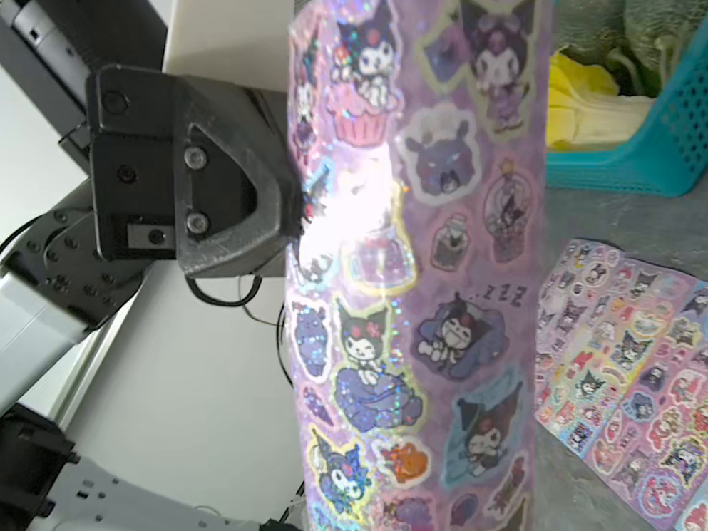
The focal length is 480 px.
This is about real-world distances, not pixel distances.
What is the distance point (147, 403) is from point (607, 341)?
666 mm

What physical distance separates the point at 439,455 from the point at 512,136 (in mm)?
78

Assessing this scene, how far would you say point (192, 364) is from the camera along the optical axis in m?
0.77

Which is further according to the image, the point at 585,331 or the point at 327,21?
the point at 585,331

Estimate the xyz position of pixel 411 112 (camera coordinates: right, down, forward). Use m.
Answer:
(0.013, -0.030, 0.106)

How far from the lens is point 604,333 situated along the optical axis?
0.41 metres

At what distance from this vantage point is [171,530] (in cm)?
45.4

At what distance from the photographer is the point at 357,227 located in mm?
117

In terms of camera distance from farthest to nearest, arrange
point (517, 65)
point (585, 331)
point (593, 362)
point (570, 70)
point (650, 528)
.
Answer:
point (570, 70)
point (585, 331)
point (593, 362)
point (650, 528)
point (517, 65)

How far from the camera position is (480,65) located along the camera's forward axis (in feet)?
0.34

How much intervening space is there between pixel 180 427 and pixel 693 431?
2.350 feet

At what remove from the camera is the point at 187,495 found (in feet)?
2.66

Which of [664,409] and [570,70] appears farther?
[570,70]

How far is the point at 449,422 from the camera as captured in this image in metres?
0.12

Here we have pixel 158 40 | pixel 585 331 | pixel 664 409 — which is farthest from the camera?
pixel 585 331

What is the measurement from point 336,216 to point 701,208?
40.9 cm

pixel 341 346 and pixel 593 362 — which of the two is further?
pixel 593 362

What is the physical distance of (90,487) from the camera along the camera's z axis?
43.9 centimetres

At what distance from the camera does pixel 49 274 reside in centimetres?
29.3

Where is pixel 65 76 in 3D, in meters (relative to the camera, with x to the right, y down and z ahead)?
(-0.131, -0.080, 0.254)

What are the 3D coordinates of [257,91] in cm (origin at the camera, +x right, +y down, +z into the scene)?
(-3.3, -5.8, 19.1)

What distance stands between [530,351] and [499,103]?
0.202 ft
